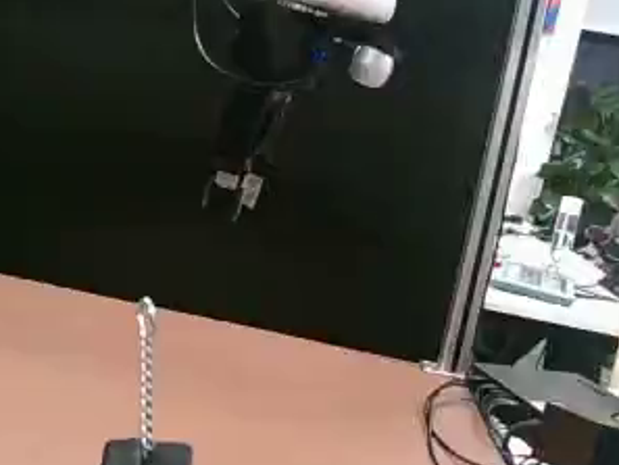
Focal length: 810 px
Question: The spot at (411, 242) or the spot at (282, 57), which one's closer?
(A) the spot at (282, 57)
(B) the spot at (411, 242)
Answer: A

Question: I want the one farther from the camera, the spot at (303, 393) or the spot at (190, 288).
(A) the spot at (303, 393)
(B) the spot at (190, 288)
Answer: B

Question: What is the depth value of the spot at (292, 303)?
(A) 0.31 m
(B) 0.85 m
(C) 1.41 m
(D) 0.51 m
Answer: C

